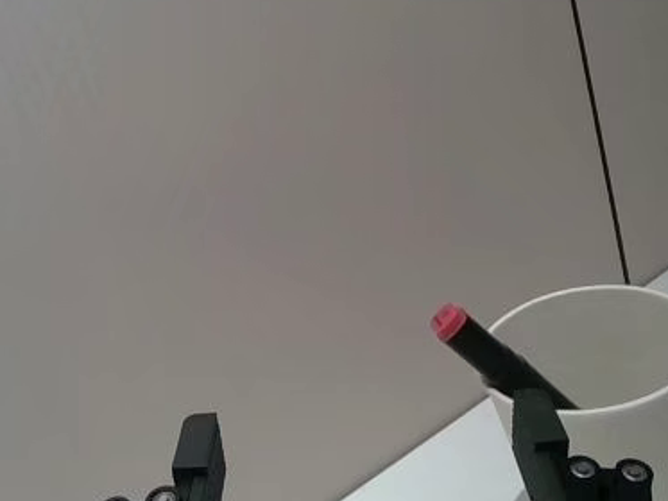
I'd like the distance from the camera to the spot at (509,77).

Approximately 0.412m

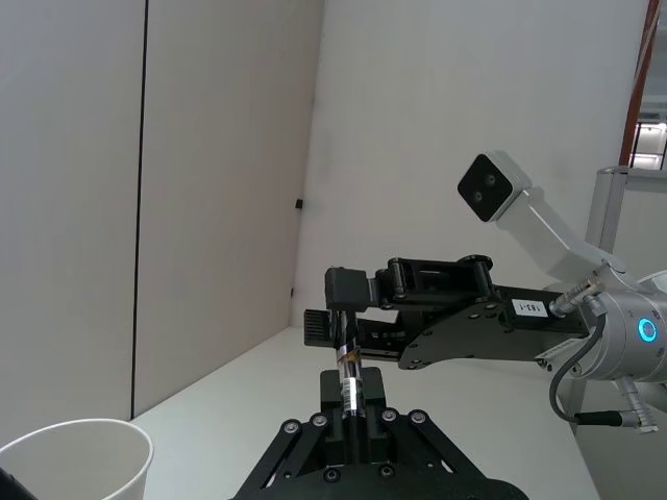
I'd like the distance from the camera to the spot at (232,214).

Approximately 0.608m

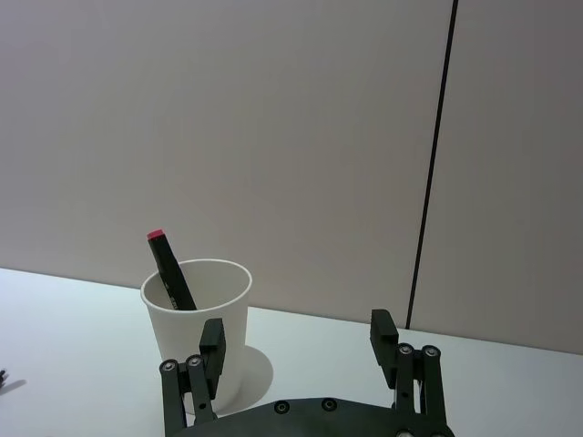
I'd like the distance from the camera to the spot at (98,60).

Approximately 0.391m

